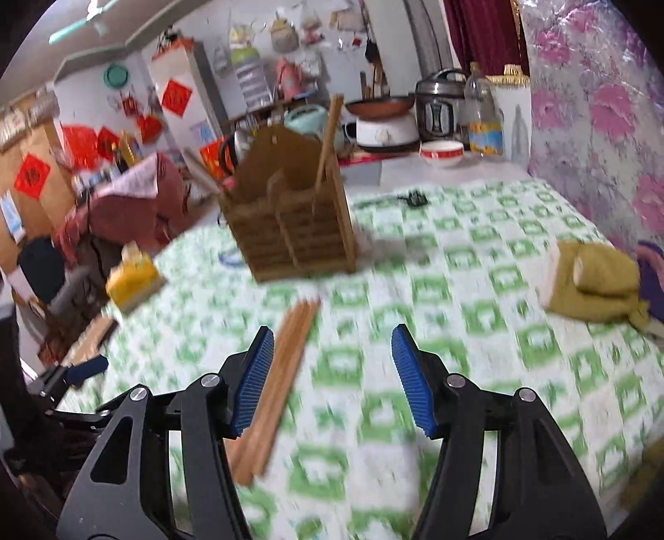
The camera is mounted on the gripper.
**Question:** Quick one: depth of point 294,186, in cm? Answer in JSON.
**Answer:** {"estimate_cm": 32.2}

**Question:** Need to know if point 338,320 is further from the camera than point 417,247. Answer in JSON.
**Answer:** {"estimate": false}

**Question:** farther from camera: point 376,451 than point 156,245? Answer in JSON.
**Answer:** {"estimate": false}

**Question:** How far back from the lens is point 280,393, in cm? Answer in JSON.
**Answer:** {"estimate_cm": 20.2}

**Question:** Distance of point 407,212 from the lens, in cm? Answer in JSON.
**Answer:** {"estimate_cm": 42.0}

